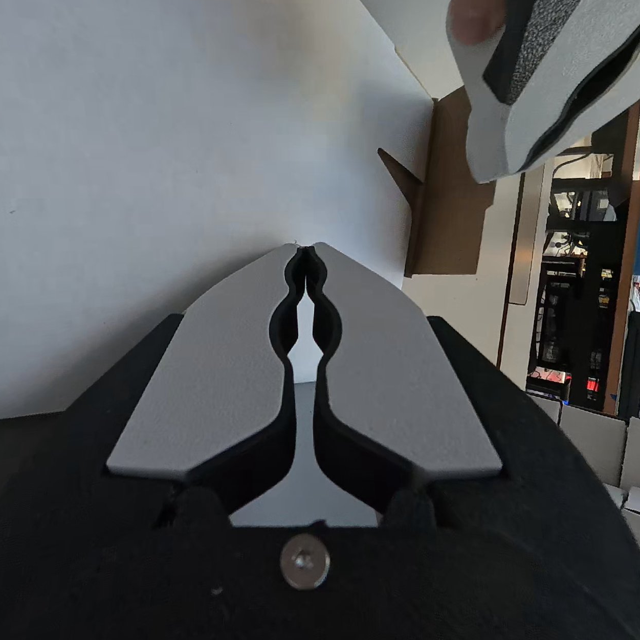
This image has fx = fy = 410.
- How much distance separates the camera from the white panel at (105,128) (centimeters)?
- 9.0 cm
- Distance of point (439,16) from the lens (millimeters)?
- 215 mm
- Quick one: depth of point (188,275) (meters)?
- 0.117 m
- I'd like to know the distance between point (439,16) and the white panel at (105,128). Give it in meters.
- 0.213 m
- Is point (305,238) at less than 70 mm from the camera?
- no
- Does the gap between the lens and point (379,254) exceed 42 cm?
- no
